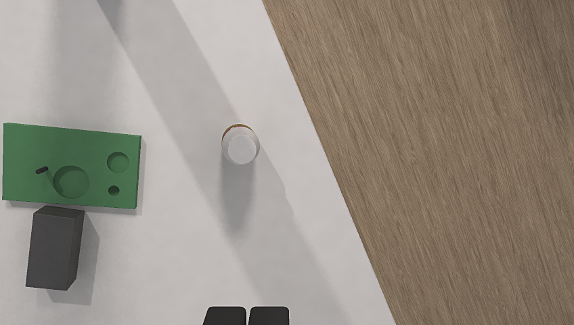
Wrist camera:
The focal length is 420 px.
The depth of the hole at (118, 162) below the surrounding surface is 0.6 centimetres.
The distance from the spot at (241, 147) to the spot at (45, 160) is 24.3 centimetres.
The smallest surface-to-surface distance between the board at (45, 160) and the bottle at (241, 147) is 9.8 centimetres.
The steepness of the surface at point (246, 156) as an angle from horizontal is 0°.
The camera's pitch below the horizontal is 77°.
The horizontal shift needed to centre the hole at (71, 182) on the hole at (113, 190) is 4.9 centimetres.
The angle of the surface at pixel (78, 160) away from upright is 90°.
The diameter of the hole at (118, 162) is 2.6 centimetres.
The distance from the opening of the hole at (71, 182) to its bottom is 0.8 centimetres.
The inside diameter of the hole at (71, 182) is 4.1 centimetres.
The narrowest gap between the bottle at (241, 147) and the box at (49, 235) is 18.9 centimetres.
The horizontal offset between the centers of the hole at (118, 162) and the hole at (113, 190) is 3.6 centimetres.
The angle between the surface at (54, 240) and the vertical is 90°.
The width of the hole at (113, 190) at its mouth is 1.3 centimetres.
